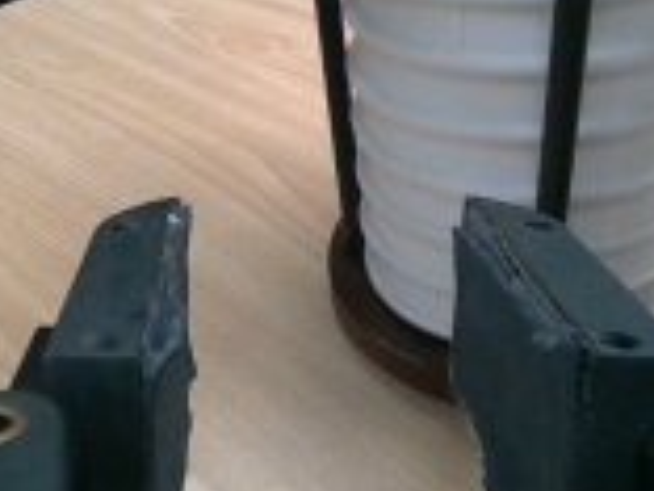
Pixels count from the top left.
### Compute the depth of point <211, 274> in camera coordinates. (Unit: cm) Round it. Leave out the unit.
28

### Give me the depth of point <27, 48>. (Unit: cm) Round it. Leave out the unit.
43

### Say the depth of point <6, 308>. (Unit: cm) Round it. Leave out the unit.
28

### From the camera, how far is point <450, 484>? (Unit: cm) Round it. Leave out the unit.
21

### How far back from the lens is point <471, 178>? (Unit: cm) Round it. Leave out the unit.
20

